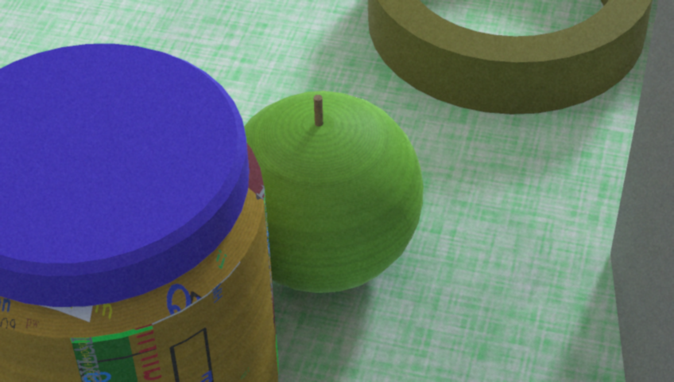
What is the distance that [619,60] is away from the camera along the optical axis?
48.2 cm

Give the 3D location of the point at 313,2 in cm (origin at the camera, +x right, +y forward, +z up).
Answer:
(-0.9, 52.5, 7.1)

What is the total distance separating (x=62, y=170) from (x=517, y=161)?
0.188 m

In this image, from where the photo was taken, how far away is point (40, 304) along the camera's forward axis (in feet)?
1.033

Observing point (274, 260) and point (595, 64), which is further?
point (595, 64)

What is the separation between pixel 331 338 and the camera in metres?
0.416

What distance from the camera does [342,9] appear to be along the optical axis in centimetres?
52.2

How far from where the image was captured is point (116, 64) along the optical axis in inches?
13.85

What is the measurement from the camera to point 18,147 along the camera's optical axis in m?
0.332

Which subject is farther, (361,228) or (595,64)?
(595,64)

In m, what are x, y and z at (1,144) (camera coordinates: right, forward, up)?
(-0.081, 0.333, 0.011)

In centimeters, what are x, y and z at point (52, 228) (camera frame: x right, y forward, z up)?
(-6.4, 31.4, -0.8)

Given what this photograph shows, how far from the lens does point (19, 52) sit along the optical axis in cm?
50.8

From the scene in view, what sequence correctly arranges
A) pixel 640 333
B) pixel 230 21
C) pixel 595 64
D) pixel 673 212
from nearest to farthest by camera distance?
pixel 673 212 → pixel 640 333 → pixel 595 64 → pixel 230 21

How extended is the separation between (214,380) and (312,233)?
0.060 metres

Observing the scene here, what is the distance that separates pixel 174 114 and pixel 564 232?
15.7 cm

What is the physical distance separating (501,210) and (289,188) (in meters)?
0.090

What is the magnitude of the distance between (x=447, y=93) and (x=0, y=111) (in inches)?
7.37

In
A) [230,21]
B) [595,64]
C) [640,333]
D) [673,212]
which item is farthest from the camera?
[230,21]

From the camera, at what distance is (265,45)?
1.669 ft

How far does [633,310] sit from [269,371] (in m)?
0.104

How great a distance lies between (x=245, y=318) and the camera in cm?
34.8

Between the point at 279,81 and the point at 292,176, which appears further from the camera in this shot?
the point at 279,81
